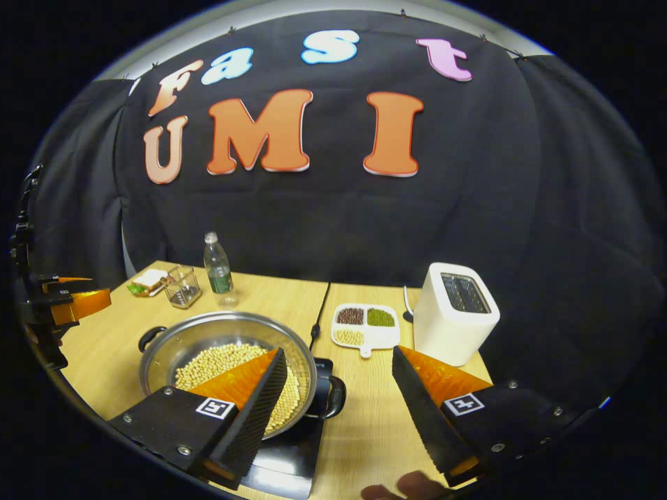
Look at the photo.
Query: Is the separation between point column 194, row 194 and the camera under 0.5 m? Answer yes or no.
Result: No.
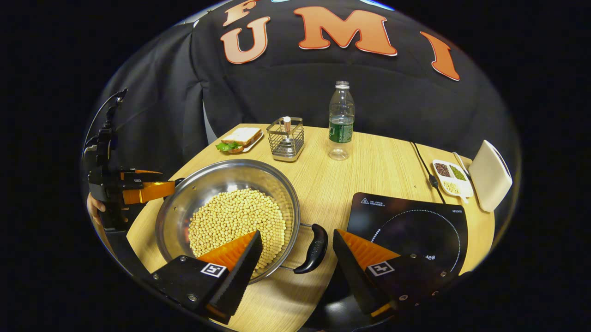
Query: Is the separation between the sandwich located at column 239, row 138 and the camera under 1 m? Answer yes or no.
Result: Yes.
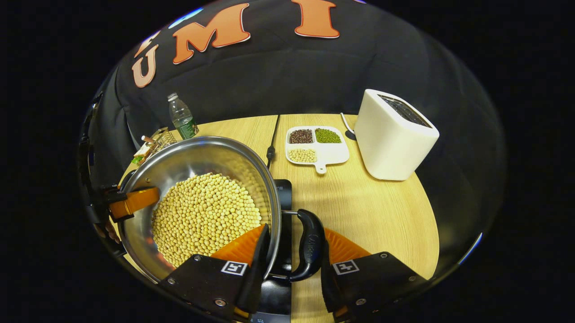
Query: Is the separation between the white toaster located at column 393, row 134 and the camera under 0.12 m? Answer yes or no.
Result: No.
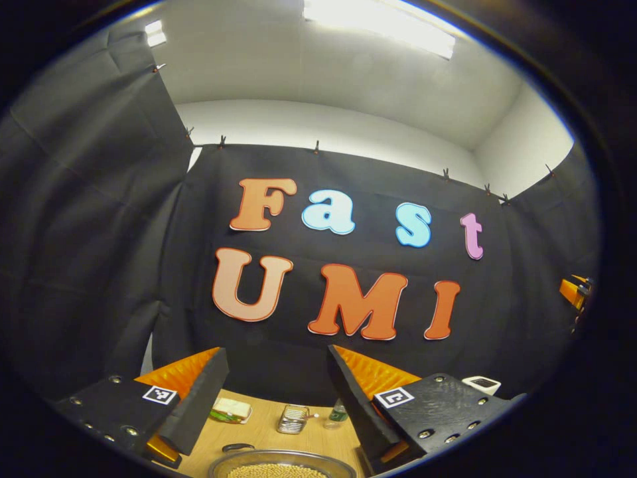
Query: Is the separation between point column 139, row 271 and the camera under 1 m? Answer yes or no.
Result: Yes.
